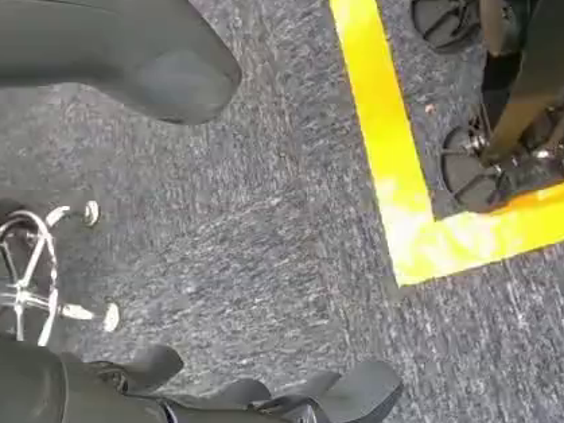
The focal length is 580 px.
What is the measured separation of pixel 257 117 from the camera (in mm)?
833

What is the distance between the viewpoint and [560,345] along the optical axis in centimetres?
55.2

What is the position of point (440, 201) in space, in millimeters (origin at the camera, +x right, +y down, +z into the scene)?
(172, -10, 651)

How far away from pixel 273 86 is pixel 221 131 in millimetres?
106

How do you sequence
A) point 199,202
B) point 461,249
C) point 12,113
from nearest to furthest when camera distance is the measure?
1. point 461,249
2. point 199,202
3. point 12,113

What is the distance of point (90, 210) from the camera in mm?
1016

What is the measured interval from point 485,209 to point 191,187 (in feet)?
1.45

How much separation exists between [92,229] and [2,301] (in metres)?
0.20

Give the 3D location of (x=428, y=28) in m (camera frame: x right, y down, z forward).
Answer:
(0.167, -0.209, 0.691)

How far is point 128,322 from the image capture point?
90.3cm

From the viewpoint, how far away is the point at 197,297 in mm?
832

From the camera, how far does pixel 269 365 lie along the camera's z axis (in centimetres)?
73.4

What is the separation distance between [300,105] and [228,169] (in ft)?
0.47

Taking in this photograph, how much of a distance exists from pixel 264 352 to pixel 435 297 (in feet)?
0.77

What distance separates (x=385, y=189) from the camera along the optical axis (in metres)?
0.69

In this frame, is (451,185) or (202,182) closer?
(451,185)

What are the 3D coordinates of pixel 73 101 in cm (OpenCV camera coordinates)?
(-41.0, -21.5, 112.5)

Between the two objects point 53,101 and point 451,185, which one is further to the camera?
point 53,101

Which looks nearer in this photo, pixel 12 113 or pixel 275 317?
pixel 275 317

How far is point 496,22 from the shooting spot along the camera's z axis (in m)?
0.38

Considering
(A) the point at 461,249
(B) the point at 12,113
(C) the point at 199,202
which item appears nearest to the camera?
(A) the point at 461,249

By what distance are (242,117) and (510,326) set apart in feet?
1.51

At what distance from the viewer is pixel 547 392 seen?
21.65 inches
